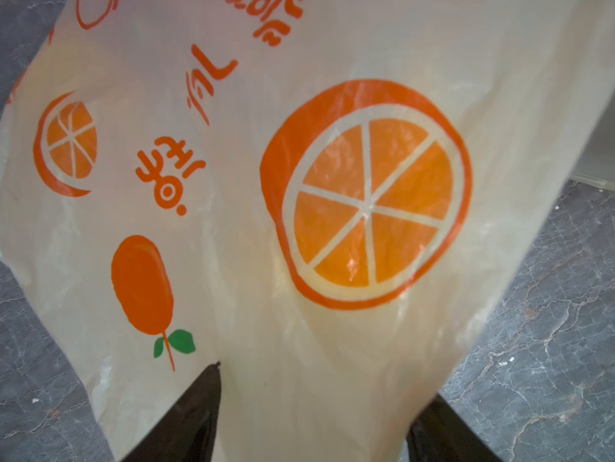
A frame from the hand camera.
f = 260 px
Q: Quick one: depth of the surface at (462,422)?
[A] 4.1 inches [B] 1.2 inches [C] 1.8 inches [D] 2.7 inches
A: D
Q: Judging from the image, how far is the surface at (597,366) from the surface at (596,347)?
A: 0.6 inches.
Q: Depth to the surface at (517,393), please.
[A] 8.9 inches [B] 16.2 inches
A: A
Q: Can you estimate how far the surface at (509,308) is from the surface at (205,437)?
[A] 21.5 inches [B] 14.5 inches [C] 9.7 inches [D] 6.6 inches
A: C
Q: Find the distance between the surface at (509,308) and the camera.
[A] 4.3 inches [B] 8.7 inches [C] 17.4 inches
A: B
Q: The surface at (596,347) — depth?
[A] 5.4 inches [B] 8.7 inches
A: B
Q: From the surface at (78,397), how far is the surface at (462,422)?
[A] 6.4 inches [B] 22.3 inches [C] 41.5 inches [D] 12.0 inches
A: D
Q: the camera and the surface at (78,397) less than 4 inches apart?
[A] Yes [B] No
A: B
